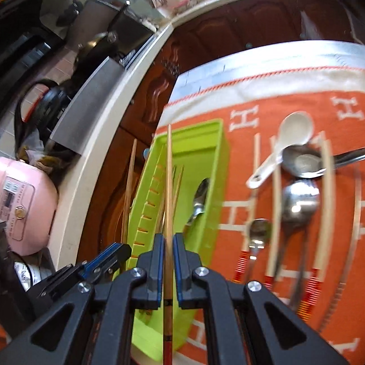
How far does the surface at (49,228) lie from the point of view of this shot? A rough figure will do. Along the camera's viewing axis, the surface at (49,228) is 0.31 m out.
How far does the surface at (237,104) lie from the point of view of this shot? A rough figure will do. Along the camera's viewing axis, the surface at (237,104) is 0.26 m out.
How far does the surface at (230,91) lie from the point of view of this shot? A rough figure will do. Along the camera's viewing axis, the surface at (230,91) is 0.28 m out.
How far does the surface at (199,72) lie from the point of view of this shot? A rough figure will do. Along the camera's viewing axis, the surface at (199,72) is 0.38 m out.
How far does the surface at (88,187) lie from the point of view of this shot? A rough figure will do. Along the camera's viewing axis, the surface at (88,187) is 0.30 m out.
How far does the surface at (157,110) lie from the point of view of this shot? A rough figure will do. Along the camera's viewing axis, the surface at (157,110) is 0.52 m out.
